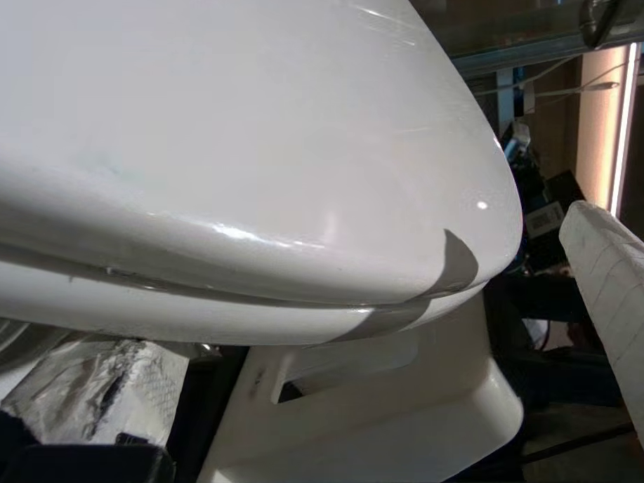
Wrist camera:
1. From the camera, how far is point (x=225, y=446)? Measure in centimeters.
around 39.6 centimeters
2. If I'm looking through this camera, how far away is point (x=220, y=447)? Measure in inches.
around 15.7 inches
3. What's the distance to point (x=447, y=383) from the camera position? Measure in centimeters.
around 31.9 centimeters
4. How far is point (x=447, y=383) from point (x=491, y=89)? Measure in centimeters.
around 110.7 centimeters
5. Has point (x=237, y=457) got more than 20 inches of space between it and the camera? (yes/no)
no
